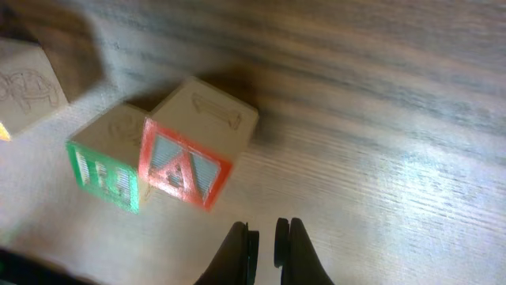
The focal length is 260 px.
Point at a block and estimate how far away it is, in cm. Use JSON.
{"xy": [199, 127], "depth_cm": 8.6}
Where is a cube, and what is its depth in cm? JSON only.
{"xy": [32, 97], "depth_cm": 11.0}
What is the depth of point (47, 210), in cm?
22.0
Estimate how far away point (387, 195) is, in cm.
10.9
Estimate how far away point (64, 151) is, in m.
0.16
